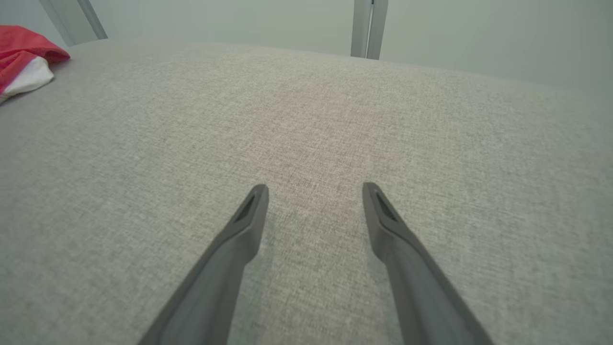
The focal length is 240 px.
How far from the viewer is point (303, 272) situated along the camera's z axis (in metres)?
0.098

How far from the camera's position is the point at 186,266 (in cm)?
10.2

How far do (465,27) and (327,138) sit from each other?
528 millimetres

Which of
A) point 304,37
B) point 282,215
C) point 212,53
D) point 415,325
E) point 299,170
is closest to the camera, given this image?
point 415,325

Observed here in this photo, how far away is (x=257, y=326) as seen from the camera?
0.284 feet

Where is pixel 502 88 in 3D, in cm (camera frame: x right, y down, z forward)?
(18.3, -7.7, 21.4)

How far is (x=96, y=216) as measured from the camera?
0.123 meters

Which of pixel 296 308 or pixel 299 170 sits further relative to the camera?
pixel 299 170

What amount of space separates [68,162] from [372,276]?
203 mm

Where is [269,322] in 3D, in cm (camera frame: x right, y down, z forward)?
(-1.4, 5.6, 8.7)

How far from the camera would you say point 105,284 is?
0.099m

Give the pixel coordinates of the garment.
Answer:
(24, 52)

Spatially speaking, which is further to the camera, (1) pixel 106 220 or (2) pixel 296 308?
(1) pixel 106 220

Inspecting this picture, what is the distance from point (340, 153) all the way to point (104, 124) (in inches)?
7.33

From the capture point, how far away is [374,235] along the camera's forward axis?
8.6cm

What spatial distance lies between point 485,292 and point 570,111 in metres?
0.200

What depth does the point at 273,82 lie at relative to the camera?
221mm

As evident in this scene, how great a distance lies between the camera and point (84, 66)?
29.2cm
